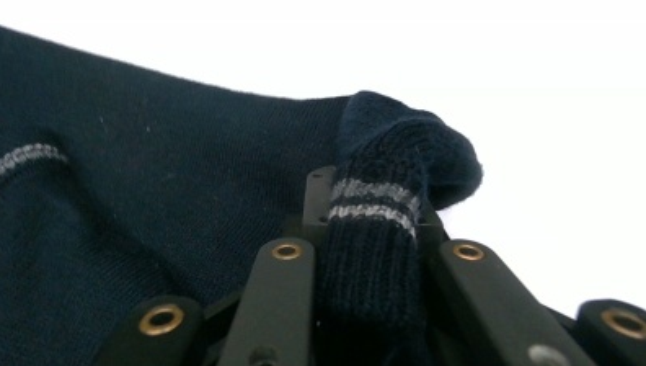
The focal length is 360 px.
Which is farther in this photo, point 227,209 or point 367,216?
point 227,209

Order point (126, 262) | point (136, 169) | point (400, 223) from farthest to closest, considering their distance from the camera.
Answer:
point (136, 169), point (126, 262), point (400, 223)

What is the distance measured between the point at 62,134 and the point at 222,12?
0.121 meters

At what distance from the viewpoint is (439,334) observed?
70 mm

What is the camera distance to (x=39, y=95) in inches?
6.98

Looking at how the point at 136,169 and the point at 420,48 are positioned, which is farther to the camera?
the point at 420,48

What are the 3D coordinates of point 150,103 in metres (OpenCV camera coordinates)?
(-0.081, -0.037, 0.169)

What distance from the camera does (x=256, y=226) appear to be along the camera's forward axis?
137 millimetres

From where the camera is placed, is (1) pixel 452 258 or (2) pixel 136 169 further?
(2) pixel 136 169

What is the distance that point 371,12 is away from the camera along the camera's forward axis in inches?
8.89

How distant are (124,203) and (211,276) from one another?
0.058 meters

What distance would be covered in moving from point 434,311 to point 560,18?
23.0 cm

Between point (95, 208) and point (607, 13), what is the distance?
12.03 inches

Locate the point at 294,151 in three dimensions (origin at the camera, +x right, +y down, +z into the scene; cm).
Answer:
(-1.2, -1.3, 15.0)

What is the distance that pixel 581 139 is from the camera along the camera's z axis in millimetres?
164

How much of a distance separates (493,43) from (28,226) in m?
0.247

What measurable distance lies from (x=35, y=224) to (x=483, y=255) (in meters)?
0.164

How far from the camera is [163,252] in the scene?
133 millimetres

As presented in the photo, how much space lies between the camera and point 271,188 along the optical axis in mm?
146

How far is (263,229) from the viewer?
13.6 cm

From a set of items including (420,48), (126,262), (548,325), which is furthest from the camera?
(420,48)

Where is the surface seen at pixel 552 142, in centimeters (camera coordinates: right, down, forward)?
(10.8, -1.9, 16.4)

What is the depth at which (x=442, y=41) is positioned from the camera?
8.16 inches
